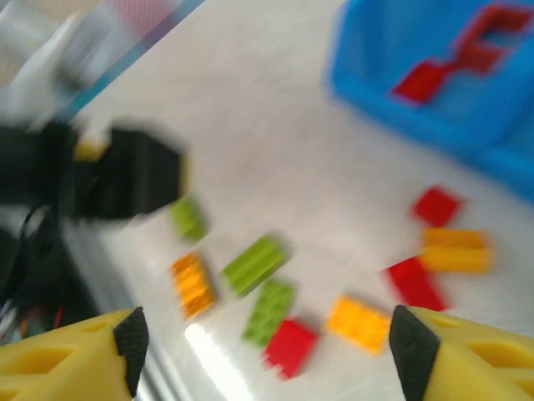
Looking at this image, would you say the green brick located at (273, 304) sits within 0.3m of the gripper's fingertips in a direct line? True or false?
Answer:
True.
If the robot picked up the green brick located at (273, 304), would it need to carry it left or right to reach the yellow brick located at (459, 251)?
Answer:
Right.
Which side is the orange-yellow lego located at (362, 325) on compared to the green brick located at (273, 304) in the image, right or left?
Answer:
Right.
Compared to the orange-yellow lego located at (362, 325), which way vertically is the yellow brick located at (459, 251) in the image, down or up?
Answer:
Up.
